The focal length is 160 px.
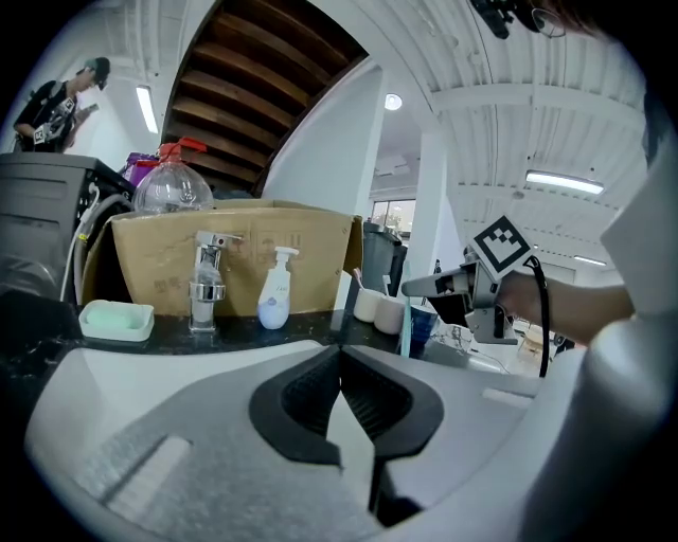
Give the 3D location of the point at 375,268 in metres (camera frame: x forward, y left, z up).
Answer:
(1.139, -0.268, 0.005)

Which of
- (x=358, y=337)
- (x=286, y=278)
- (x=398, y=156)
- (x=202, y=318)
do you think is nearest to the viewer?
(x=202, y=318)

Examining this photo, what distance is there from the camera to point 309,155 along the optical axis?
1.27m

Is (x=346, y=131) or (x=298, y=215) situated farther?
(x=346, y=131)

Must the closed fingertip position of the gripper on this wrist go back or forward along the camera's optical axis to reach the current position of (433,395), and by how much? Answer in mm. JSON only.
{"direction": "back", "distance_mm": 61}

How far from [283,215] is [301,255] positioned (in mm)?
103

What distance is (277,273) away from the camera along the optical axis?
307 mm

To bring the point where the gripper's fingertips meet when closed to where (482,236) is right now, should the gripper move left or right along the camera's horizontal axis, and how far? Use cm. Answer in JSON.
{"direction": "right", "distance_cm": 16.5}

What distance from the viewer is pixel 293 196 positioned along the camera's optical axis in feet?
4.43

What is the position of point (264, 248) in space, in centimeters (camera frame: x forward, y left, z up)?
(31.6, 15.6, 4.4)

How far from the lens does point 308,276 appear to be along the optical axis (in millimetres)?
412

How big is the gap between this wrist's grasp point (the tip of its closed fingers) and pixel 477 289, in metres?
0.17

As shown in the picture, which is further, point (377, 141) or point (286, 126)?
point (286, 126)

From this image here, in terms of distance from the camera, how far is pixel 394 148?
2687mm

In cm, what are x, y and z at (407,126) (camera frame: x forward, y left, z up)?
(203.1, -115.8, 240.7)

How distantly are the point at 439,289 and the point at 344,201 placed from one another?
81.2 cm

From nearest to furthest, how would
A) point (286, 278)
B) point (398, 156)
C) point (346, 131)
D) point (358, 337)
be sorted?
point (286, 278) → point (358, 337) → point (346, 131) → point (398, 156)

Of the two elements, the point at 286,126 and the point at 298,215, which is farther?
the point at 286,126

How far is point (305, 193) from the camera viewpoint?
3.965 ft

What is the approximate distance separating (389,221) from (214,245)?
4747 mm

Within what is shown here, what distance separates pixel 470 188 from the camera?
2.31 metres

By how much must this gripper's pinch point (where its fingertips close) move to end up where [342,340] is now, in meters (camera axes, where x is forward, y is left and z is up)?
(0.227, -0.001, -0.106)

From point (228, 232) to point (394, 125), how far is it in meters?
3.21

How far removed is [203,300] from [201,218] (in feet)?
0.48

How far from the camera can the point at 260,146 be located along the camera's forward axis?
139.6cm

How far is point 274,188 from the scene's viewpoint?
5.695 feet

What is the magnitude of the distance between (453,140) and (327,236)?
2528 mm
